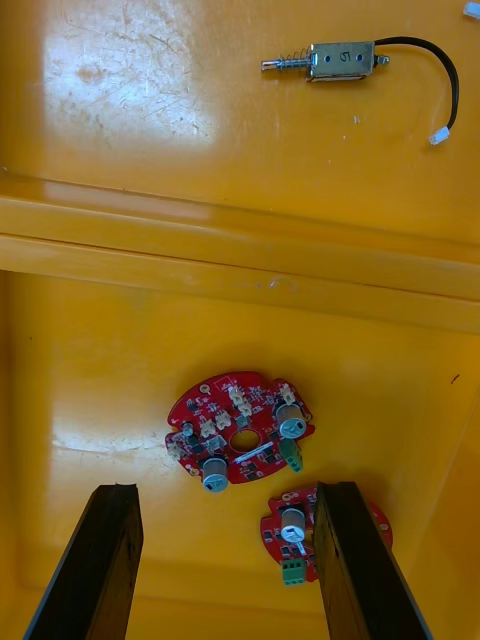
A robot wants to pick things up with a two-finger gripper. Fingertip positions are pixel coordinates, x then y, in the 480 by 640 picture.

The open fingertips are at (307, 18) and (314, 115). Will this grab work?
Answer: Yes

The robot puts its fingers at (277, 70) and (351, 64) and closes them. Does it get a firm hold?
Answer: No

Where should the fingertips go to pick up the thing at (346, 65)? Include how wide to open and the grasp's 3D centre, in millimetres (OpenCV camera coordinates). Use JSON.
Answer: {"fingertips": [[313, 107], [316, 24]], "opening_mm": 37, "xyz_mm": [42, -121, 194]}

